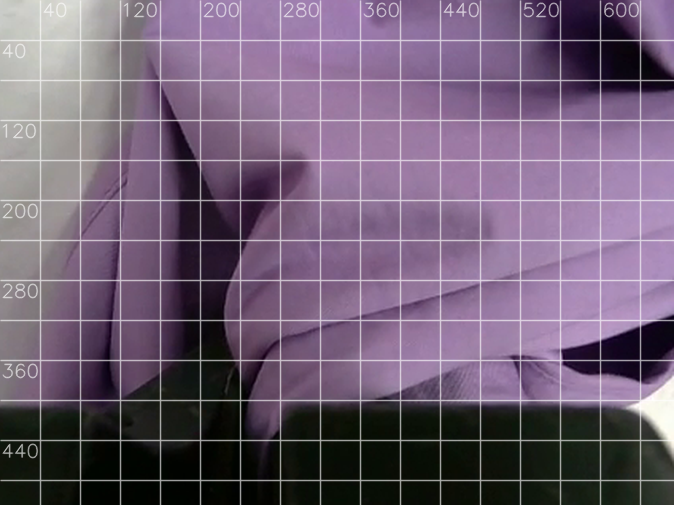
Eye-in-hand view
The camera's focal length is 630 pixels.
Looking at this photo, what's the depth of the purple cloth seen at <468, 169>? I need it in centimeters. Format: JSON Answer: {"answer_cm": 12.5}
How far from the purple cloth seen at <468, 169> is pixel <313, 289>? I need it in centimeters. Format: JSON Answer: {"answer_cm": 4.1}
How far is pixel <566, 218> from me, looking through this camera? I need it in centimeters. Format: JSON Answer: {"answer_cm": 13.1}
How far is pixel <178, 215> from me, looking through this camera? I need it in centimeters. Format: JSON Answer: {"answer_cm": 12.1}
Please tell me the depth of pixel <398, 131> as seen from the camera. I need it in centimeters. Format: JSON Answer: {"answer_cm": 12.2}
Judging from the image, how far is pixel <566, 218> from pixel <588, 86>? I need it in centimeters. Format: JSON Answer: {"answer_cm": 4.5}
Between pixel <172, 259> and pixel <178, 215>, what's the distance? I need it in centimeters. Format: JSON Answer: {"answer_cm": 0.9}
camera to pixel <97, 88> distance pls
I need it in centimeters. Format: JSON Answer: {"answer_cm": 11.4}
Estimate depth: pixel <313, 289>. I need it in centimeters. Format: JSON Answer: {"answer_cm": 10.9}
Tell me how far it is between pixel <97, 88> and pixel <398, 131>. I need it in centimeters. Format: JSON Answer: {"answer_cm": 5.8}
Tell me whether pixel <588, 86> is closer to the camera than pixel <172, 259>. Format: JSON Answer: {"answer": false}
